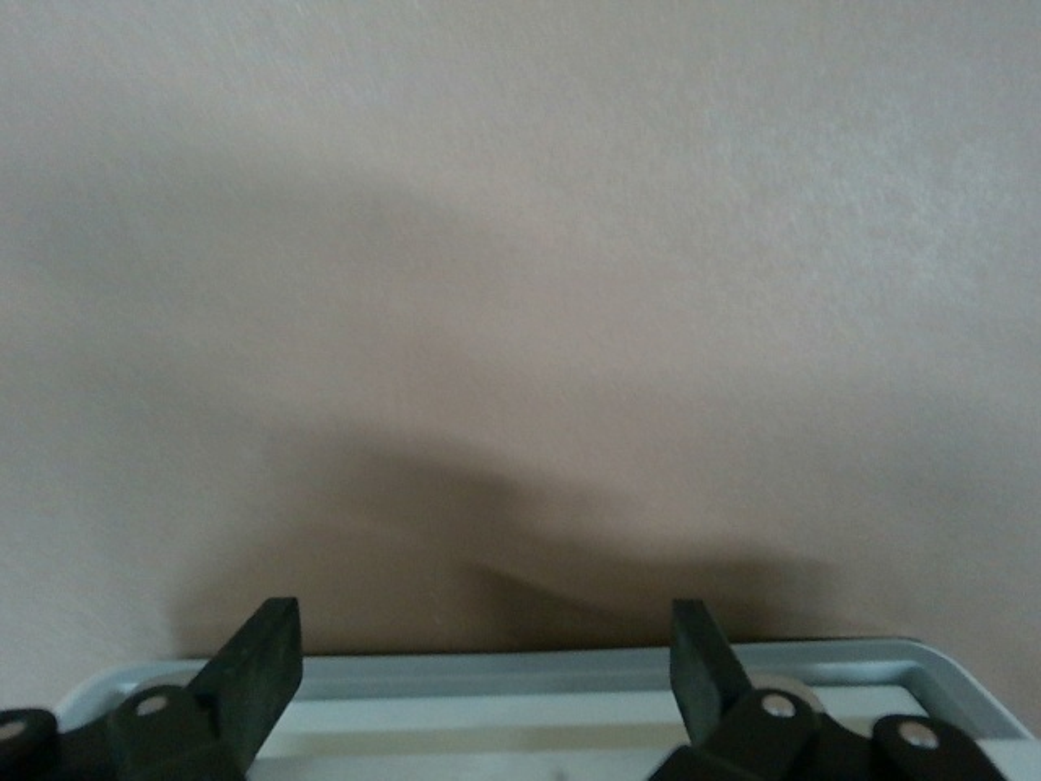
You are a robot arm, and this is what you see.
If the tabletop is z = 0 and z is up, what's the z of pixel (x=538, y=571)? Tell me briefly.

It's 0.0 inches up.

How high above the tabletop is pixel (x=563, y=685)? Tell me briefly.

Its height is 0.7 inches.

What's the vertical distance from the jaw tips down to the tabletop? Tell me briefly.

The tips are 1.7 inches up.

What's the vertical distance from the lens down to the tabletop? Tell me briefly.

The camera is at 7.1 inches.

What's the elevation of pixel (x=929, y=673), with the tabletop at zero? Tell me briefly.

It's 0.6 inches up.

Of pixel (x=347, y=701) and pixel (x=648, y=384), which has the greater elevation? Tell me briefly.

It's pixel (x=347, y=701).

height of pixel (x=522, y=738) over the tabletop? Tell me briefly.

Its height is 1.4 inches.

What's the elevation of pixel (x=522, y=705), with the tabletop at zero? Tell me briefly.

It's 1.0 inches up.

